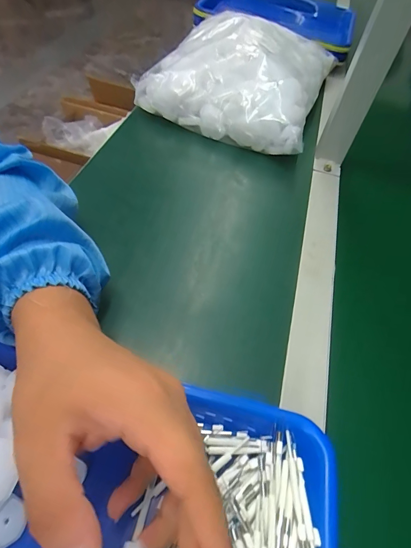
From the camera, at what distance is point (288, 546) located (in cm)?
20.6

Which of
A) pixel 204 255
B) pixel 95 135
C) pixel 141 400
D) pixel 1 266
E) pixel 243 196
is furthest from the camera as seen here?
pixel 95 135

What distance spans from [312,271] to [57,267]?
0.261m

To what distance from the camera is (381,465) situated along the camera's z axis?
2.048 ft

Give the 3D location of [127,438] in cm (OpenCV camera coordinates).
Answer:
(-3.8, 8.0, 16.2)

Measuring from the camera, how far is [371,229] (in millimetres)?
742

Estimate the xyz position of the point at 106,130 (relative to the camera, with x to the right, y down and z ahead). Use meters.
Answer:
(-0.231, -0.335, 0.779)

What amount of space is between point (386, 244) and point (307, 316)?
1.528 ft

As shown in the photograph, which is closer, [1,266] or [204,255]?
[1,266]

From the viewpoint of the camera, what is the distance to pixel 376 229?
0.749 meters

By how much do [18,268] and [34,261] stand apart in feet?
0.036

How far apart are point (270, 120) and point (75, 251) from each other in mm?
335

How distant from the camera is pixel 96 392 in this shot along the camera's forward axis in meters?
0.167

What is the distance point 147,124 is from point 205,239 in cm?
24.1

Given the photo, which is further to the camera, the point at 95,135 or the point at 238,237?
the point at 95,135

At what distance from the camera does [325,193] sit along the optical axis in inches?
18.45

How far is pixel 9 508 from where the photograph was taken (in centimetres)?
21.6

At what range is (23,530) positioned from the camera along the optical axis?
8.37 inches

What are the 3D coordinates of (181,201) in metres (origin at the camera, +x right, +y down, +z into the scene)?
(-0.030, -0.091, 0.418)

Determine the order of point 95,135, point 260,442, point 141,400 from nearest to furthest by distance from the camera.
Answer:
point 141,400 < point 260,442 < point 95,135

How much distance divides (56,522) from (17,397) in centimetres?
6.6

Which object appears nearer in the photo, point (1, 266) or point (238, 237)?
point (1, 266)

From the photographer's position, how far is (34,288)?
22.4 cm
